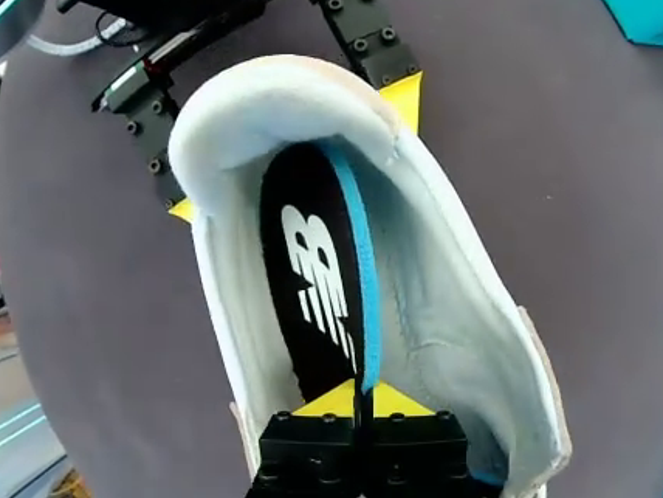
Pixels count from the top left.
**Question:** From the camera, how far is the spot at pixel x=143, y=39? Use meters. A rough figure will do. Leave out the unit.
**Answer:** 0.10

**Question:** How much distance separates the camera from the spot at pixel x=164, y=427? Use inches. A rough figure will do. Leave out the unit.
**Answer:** 8

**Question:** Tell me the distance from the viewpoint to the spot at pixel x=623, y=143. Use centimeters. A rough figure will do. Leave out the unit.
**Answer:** 14

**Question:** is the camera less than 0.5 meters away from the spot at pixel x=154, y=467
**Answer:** Yep

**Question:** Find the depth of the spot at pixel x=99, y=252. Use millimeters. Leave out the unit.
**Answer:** 193

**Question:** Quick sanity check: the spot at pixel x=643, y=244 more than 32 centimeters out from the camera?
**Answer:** Nope

